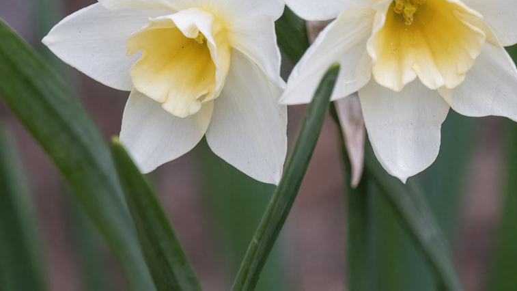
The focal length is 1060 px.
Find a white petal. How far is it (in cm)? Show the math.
Pixel: (250, 123)
Endpoints: (238, 50), (261, 180)
Apparent size = √((261 − 238)² + (180 − 50)²) = 132 px
Actual size ≈ 3.3 cm
Depth = focal length × actual size ÷ apparent size = 1060 × 3.3 ÷ 132 = 26.5 cm
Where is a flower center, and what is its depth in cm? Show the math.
Pixel: (425, 42)
Endpoints: (370, 55), (479, 28)
Apparent size = √((479 − 370)² + (55 − 28)²) = 112 px
Actual size ≈ 2.9 cm
Depth = focal length × actual size ÷ apparent size = 1060 × 2.9 ÷ 112 = 27.4 cm
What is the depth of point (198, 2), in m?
0.271
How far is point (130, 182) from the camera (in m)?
0.235
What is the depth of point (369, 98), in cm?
26.7
